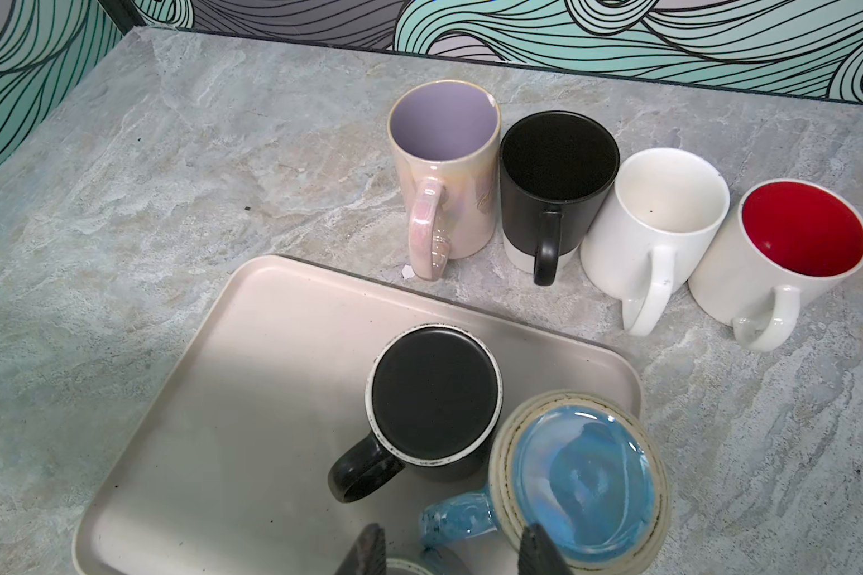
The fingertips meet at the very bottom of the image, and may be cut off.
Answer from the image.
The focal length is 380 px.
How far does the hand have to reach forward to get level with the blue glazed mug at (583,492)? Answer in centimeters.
6.4 cm
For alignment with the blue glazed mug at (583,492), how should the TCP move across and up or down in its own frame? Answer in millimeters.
63 mm right and 53 mm down
